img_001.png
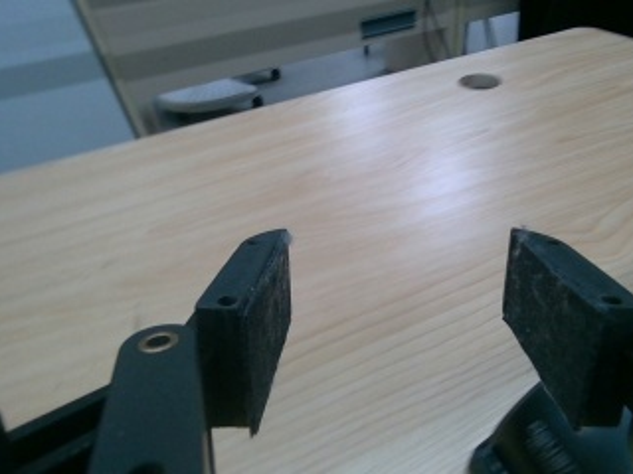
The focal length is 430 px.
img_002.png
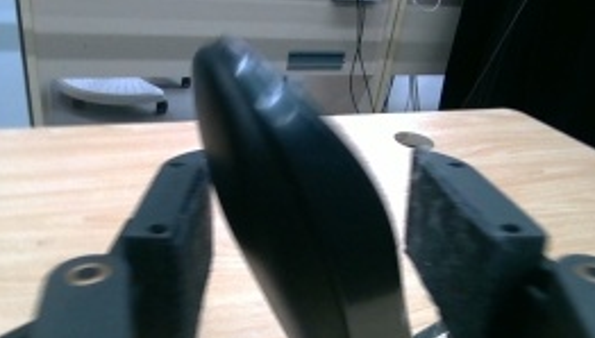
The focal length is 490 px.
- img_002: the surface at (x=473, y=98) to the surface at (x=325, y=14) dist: 21.5 inches
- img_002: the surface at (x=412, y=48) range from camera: 71.6 inches
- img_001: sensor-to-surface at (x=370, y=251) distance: 11.9 inches
